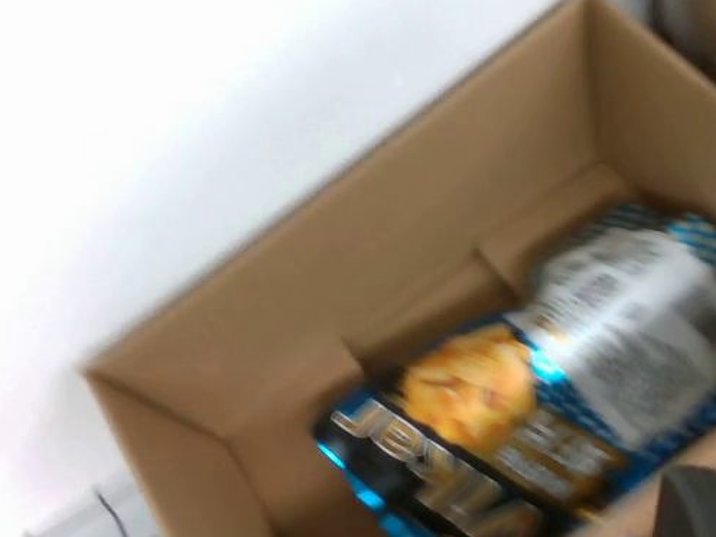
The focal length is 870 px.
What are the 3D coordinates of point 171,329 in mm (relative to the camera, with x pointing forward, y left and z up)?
(446, 95, -31)

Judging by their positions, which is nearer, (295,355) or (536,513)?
(536,513)

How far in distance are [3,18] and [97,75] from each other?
4.2 cm

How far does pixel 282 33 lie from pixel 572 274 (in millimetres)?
203

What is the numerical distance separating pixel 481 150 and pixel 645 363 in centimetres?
14.1

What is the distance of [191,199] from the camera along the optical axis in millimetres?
411

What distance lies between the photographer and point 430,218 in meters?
0.49

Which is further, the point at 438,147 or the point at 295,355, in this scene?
the point at 295,355

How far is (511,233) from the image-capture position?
53.2 cm

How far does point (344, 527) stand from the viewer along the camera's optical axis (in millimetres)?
487

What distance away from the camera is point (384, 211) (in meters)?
0.47

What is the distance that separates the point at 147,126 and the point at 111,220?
5.1cm

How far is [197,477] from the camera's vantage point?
1.490 feet

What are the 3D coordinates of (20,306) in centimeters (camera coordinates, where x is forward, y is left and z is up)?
(40.6, 15.4, -1.8)

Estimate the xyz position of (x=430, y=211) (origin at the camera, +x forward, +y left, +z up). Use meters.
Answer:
(0.489, -0.041, 0.032)

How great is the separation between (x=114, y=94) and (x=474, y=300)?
0.857ft

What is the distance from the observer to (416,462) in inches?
18.20

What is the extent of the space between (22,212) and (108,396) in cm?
10.9

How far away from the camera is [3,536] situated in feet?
1.77

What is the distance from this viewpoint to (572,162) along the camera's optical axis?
52.8cm
